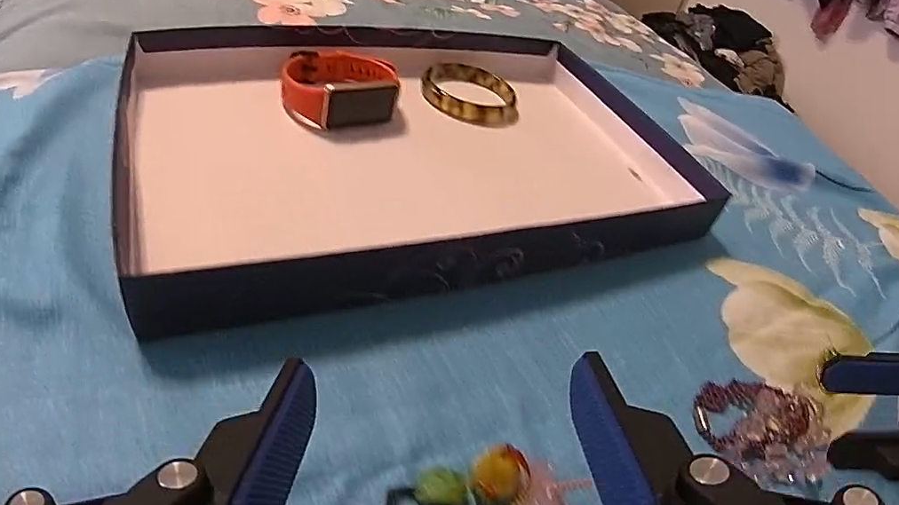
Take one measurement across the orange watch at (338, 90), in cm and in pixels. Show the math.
True span ≈ 6.1 cm
Endpoints: (282, 90), (399, 90)
Span in pixels = 399 − 282 = 117 px
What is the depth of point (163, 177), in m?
0.220
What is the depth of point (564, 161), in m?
0.315
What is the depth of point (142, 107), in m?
0.254
